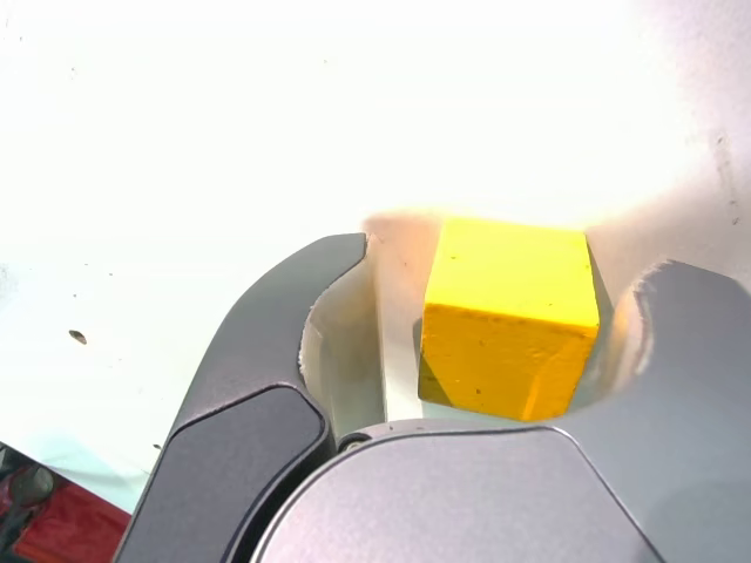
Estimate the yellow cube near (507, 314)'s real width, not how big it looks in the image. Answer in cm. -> 3.8 cm
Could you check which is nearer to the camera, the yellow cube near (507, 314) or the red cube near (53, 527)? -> the yellow cube
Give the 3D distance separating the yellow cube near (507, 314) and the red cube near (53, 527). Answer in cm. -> 167.2 cm
